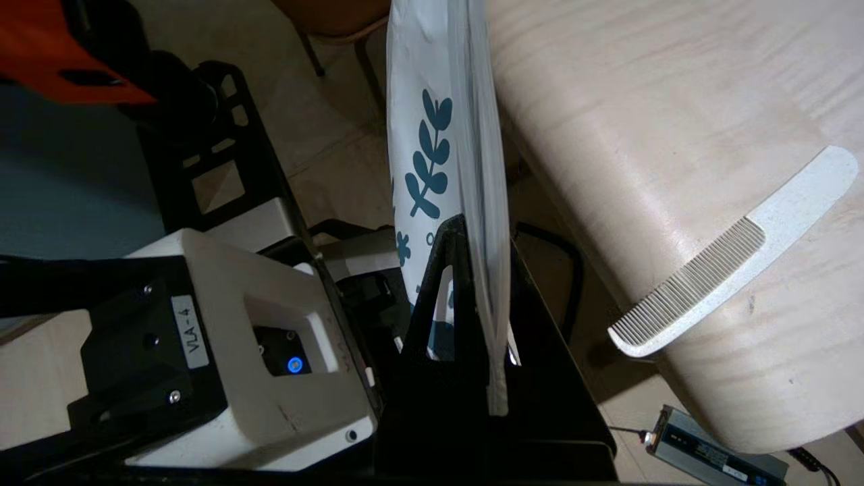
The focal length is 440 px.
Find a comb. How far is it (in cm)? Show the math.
Pixel: (736, 252)
Edge pixels: (720, 234), (755, 277)
Size in pixels = √((755 − 720)² + (277 − 234)²) = 55 px
True size ≈ 2.9 cm
Depth = focal length × true size / size in pixels = 440 × 2.9 / 55 = 23.2 cm
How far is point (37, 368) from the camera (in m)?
1.241
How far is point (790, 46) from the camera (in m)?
0.263
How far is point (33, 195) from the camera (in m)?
0.859
